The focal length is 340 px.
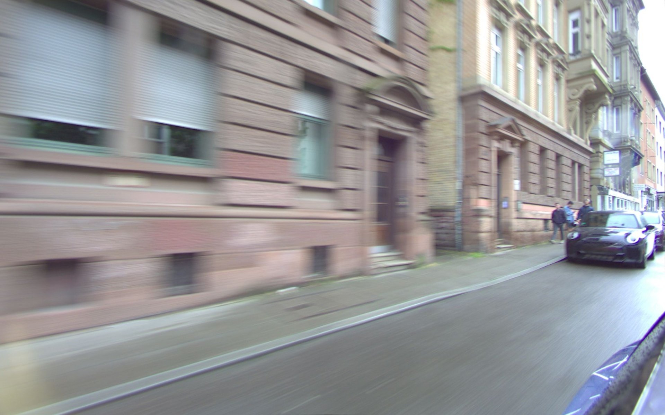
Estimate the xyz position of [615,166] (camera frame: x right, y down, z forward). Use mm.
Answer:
(17661, -2176, 21140)

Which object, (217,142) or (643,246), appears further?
(643,246)

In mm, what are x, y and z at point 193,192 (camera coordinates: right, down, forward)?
(-1946, -156, 4978)

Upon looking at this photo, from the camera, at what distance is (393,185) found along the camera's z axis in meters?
8.40

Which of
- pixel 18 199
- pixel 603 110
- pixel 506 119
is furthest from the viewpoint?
pixel 603 110

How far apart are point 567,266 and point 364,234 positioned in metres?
5.42

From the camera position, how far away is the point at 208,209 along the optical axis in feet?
16.4

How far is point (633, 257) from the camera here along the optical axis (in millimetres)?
8448

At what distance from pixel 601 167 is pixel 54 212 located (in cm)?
2677

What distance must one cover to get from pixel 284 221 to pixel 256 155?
1.15 metres

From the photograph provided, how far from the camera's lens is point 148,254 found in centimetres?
443

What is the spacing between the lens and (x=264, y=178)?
5.71 metres

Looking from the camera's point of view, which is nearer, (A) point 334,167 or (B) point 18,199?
(B) point 18,199

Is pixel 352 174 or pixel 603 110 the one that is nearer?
pixel 352 174

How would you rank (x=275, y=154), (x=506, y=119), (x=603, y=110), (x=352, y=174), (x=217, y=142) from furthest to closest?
(x=603, y=110), (x=506, y=119), (x=352, y=174), (x=275, y=154), (x=217, y=142)

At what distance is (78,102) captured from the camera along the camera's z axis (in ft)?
14.4

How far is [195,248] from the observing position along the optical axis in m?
4.84

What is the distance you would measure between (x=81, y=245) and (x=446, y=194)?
10.2m

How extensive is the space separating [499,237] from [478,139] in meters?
3.46

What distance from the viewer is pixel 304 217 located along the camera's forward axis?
20.2 feet

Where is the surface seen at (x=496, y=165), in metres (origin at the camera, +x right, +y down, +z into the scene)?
(5.39, -1.19, 11.04)

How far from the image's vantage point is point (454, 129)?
1140cm

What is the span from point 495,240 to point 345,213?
6.62 meters
